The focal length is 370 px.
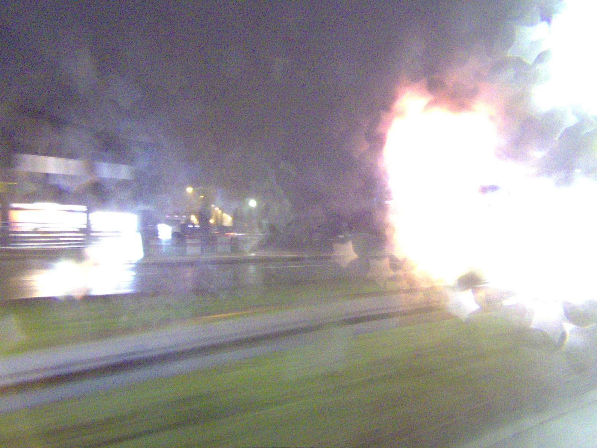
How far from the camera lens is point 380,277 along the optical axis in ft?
30.1

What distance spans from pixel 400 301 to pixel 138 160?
24.1 m

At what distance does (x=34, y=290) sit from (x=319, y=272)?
23.2ft

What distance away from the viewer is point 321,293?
7523 millimetres

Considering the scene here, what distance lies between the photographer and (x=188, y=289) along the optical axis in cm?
706

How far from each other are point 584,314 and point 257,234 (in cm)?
2295

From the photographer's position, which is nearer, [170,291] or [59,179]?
[170,291]

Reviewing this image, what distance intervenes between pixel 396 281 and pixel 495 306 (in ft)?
14.8

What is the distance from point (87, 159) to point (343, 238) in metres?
37.9

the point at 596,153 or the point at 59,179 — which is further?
the point at 59,179

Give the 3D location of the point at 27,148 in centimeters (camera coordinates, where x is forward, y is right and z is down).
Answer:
(2141, -1632, -438)

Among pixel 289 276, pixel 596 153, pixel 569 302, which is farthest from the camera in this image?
pixel 596 153

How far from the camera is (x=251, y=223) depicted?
30.7 metres

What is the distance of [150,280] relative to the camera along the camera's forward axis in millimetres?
8817

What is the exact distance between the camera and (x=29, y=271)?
31.7 feet

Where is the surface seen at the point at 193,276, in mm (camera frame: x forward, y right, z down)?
(9479, -2751, 1308)

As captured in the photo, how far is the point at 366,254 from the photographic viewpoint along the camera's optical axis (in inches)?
759

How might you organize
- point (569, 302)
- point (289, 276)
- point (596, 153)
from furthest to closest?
point (596, 153), point (289, 276), point (569, 302)

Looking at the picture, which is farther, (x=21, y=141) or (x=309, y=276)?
(x=21, y=141)

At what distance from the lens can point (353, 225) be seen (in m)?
65.8

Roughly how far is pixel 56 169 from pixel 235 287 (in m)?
21.0

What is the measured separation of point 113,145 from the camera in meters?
24.8

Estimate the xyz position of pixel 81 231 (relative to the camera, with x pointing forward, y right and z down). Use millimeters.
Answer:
(15334, -9310, 320)
